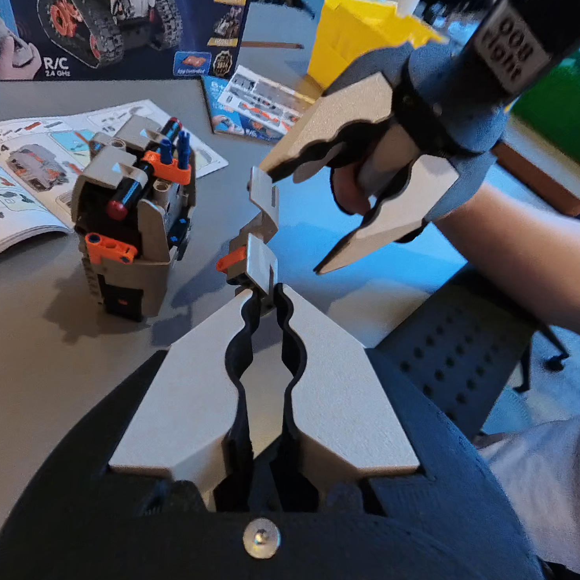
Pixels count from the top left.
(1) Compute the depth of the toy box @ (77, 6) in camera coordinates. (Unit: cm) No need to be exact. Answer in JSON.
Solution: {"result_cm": 31}
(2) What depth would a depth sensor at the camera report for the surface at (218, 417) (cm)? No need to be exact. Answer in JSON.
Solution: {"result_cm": 7}
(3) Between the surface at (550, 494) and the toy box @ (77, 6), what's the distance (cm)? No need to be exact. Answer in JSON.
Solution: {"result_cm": 55}
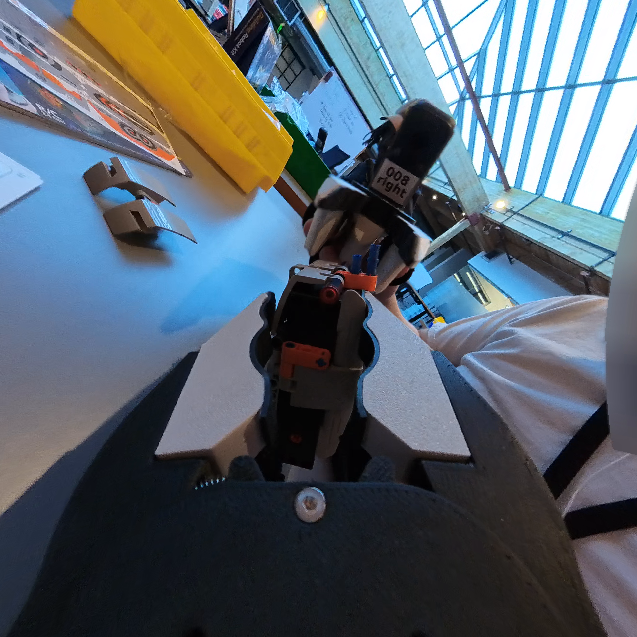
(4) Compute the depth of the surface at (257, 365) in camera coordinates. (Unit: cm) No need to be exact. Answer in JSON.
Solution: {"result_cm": 9}
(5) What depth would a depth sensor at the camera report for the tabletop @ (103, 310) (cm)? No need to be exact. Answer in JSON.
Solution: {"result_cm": 14}
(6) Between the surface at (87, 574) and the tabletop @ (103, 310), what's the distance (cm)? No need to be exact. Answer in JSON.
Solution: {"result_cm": 13}
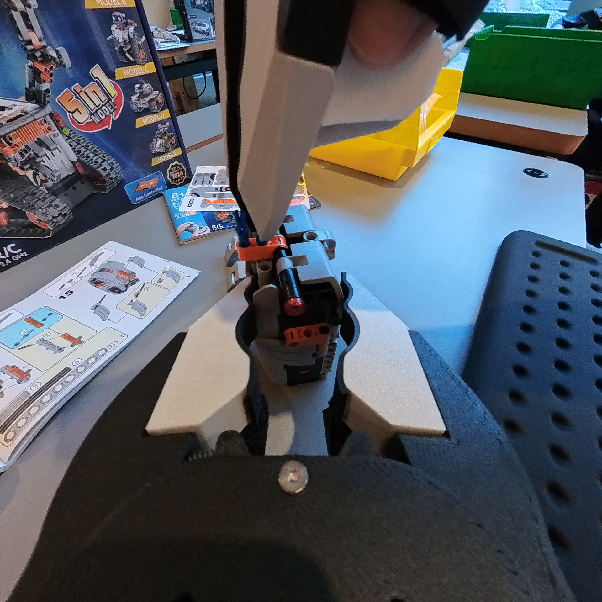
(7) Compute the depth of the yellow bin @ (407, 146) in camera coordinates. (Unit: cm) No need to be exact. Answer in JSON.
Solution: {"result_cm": 34}
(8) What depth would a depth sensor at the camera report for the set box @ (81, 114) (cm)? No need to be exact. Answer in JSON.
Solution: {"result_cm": 25}
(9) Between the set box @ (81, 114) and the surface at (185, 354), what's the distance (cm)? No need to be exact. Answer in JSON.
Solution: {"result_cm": 31}
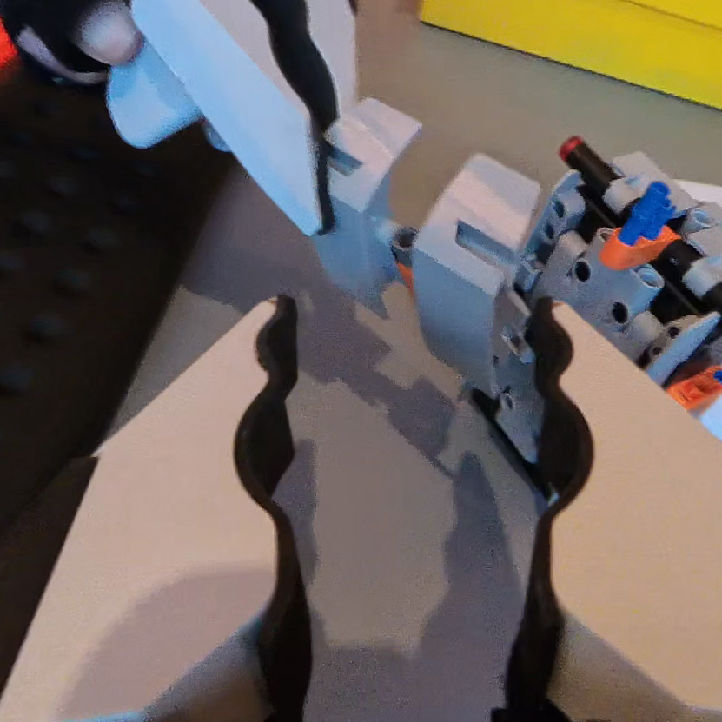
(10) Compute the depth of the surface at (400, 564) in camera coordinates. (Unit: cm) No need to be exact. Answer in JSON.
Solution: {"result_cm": 23}
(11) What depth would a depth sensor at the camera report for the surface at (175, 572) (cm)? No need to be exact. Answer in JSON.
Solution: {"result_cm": 8}
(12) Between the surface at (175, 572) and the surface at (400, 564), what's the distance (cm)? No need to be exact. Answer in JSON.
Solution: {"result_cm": 16}
